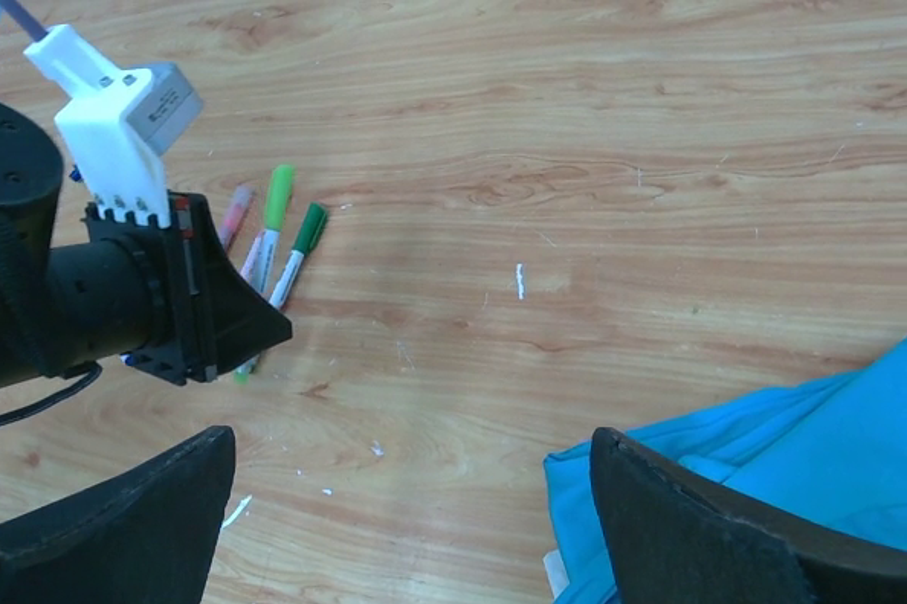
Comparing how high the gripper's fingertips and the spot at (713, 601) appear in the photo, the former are higher.
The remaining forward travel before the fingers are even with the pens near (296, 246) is 28 centimeters.
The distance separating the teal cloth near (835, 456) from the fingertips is 23 centimeters.
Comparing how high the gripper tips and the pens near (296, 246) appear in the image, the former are lower.
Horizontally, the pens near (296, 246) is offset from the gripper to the left.
